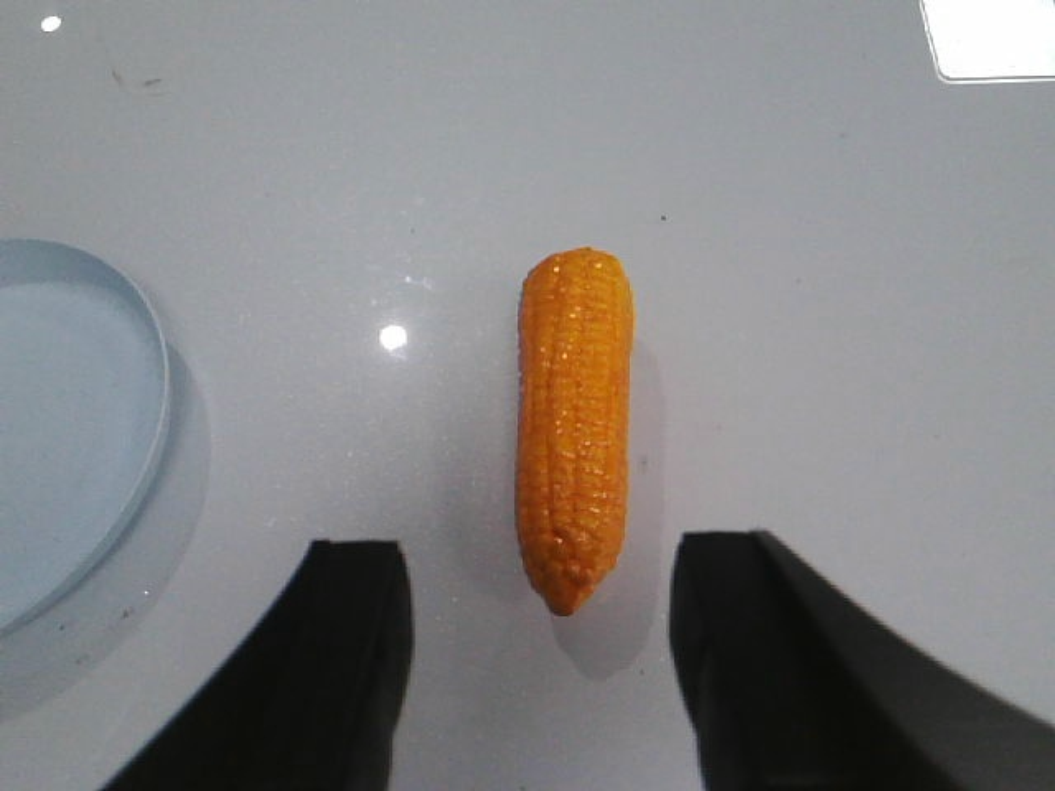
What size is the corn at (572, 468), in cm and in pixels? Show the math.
Real size: about 12.6 cm
Edges: (570, 614), (577, 250)
Size in pixels = sqrt((577 - 570)^2 + (614 - 250)^2) = 364 px
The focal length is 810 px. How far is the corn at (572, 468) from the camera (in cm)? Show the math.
Depth = focal length * real size / size in pixels = 810 * 12.6 / 364 = 28.0 cm
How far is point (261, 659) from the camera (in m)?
0.09
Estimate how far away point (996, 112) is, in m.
0.37
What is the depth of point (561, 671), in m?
0.28
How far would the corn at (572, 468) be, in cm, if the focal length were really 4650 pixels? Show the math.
Depth = focal length * real size / size in pixels = 4650 * 12.6 / 364 = 161.0 cm
